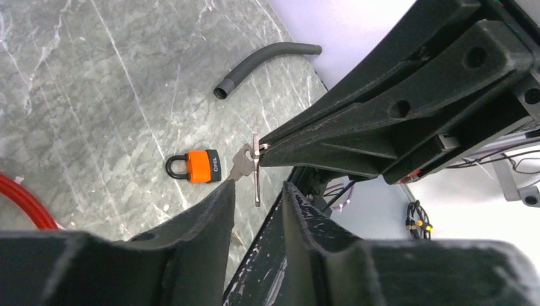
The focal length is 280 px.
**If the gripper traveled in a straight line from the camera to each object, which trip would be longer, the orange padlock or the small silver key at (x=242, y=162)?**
the orange padlock

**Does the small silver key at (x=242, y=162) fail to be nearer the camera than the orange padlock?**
no

